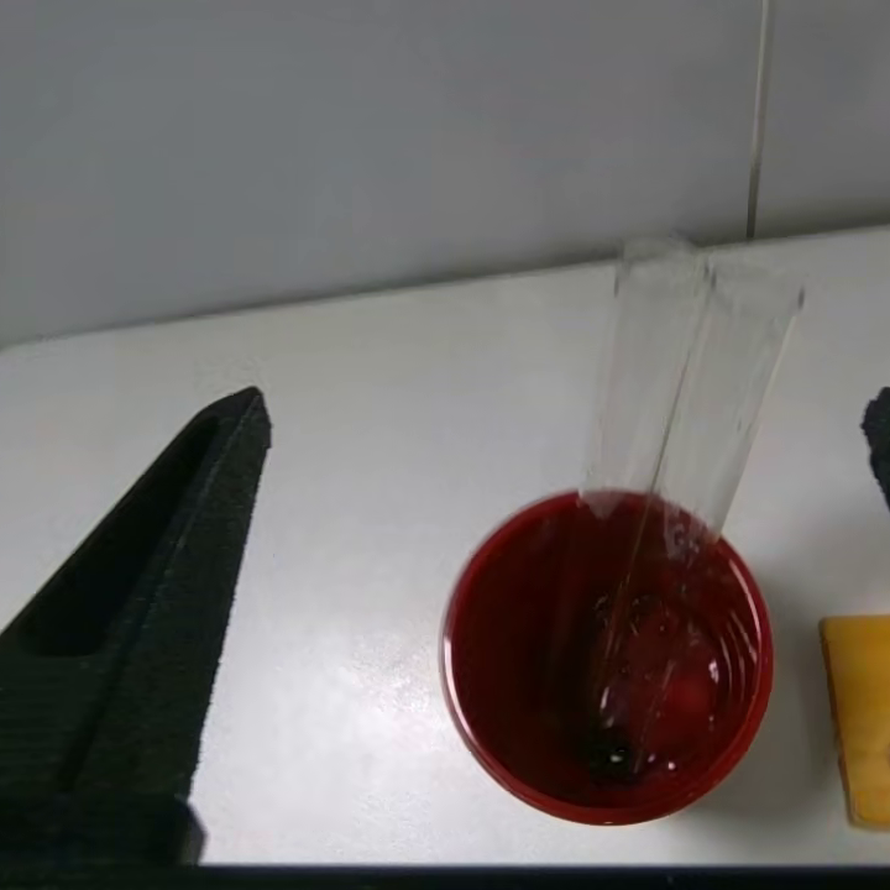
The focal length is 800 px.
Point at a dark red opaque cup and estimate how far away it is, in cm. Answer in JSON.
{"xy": [524, 626], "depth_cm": 24.8}
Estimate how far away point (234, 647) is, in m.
0.320
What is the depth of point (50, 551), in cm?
35.9
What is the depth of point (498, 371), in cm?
33.9
